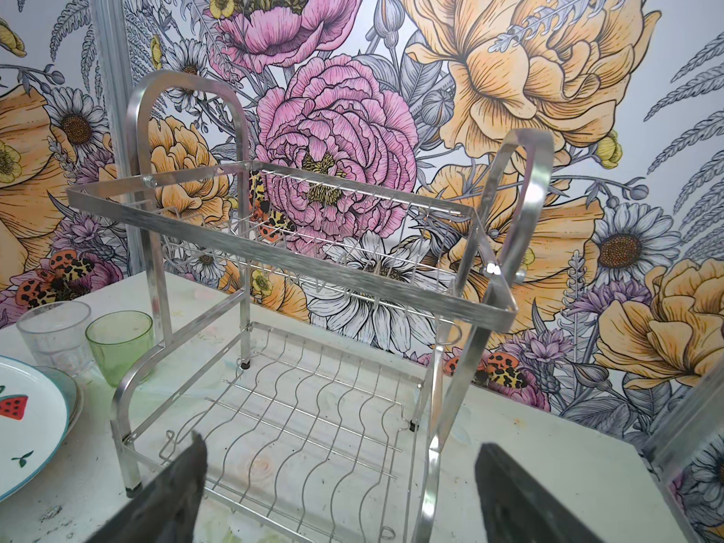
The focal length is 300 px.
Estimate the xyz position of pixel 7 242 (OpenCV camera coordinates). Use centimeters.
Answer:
(-66.6, -5.2, 52.8)

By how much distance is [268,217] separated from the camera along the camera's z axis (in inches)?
26.31

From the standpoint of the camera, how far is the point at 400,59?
51.3cm

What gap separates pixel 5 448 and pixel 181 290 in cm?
40.7

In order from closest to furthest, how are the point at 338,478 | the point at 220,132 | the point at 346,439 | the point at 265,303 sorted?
the point at 338,478 < the point at 346,439 < the point at 220,132 < the point at 265,303

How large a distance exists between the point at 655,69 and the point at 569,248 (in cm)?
23.3

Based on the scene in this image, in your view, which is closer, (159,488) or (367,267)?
(159,488)

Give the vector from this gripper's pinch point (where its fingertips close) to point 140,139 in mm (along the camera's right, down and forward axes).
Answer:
(-183, -161, 162)

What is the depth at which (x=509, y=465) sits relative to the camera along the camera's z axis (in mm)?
79

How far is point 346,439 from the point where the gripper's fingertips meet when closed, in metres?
0.403

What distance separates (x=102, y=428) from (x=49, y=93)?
585 mm

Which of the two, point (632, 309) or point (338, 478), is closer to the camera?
point (338, 478)

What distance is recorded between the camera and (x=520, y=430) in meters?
0.538

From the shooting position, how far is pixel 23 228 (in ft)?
1.791

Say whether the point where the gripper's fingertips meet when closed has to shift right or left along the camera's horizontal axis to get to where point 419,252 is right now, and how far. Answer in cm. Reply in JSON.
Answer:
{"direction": "right", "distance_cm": 11.5}

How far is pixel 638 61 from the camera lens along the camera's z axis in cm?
44.0

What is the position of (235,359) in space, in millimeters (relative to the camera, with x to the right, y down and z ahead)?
(-238, 155, 547)

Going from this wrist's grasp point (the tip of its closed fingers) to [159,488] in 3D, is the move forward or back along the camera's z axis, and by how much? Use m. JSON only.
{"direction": "back", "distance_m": 0.025}

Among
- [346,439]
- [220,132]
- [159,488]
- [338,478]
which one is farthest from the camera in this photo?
[220,132]

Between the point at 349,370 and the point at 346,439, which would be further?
the point at 349,370

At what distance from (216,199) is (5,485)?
0.548 m

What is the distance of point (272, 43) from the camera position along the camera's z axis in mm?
558

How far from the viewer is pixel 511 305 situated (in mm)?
167

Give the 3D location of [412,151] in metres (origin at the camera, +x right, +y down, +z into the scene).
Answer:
(0.085, -0.194, 0.548)

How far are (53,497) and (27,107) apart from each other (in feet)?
2.006

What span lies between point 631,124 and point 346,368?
559 mm

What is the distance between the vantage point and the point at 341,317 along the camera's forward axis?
69.4 centimetres
